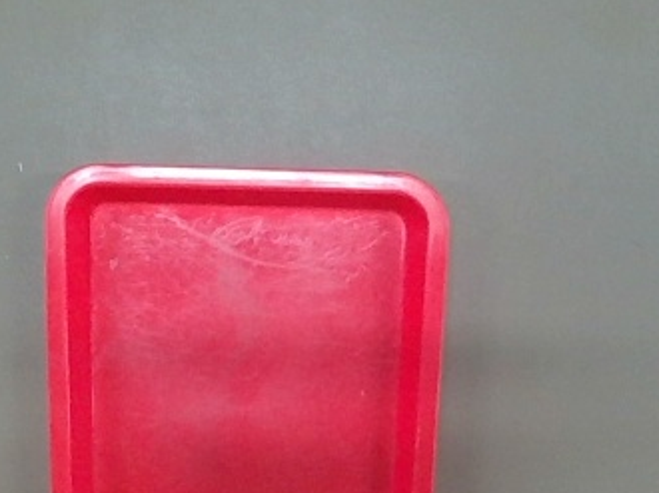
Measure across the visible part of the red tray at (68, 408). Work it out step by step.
Actual size ~ 26.7 cm
Opposite edges: (50, 400), (438, 409)
Size in pixels = sqrt((438 - 50)**2 + (409 - 400)**2) = 388 px
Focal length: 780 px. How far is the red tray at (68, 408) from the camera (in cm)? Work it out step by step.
Depth = focal length * actual size / size in pixels = 780 * 26.7 / 388 = 53.7 cm
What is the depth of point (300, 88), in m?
0.52
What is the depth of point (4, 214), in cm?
53.4
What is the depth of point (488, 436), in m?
0.56
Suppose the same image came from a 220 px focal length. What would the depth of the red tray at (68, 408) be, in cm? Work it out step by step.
Depth = focal length * actual size / size in pixels = 220 * 26.7 / 388 = 15.1 cm
